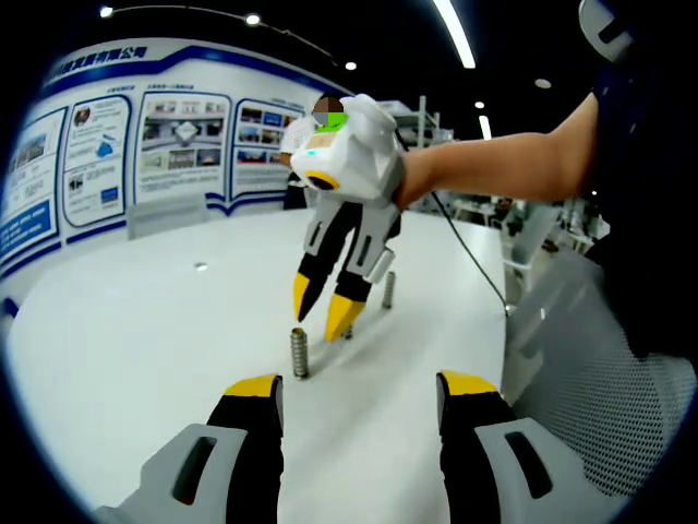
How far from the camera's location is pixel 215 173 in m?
1.824

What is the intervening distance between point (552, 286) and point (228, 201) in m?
2.521

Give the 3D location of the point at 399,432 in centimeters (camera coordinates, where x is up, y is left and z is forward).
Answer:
(-14.1, -3.8, 15.9)

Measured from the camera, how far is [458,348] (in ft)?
0.882

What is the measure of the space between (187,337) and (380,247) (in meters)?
0.265

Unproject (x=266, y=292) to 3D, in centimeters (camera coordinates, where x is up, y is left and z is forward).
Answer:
(-4.1, 15.1, 37.5)

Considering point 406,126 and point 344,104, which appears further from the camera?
point 406,126

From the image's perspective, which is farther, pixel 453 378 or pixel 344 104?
pixel 344 104

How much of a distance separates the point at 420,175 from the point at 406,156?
0.024 meters

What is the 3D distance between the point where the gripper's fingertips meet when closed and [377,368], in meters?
0.132

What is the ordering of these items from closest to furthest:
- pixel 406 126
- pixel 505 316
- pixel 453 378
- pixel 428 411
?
1. pixel 453 378
2. pixel 428 411
3. pixel 505 316
4. pixel 406 126

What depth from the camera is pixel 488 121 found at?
348.0cm

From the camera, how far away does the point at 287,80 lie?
1.993m

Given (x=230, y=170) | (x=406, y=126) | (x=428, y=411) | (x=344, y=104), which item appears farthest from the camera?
(x=406, y=126)

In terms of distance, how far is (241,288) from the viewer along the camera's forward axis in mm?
374

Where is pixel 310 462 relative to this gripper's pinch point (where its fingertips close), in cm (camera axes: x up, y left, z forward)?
(-8.9, 3.7, 1.2)

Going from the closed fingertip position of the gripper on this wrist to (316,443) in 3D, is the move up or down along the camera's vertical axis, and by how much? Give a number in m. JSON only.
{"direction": "down", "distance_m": 0.082}

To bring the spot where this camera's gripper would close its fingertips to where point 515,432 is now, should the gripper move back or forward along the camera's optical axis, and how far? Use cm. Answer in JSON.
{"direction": "back", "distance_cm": 7.0}

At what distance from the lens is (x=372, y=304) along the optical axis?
0.370 m

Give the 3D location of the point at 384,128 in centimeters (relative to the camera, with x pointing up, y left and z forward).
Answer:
(9.6, -2.0, 13.7)

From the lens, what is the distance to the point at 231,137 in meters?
1.808

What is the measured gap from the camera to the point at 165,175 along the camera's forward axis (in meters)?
1.388

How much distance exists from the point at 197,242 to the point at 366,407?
70.4 cm

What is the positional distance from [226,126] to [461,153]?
2409 millimetres

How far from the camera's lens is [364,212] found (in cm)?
19.5

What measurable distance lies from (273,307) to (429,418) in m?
0.261
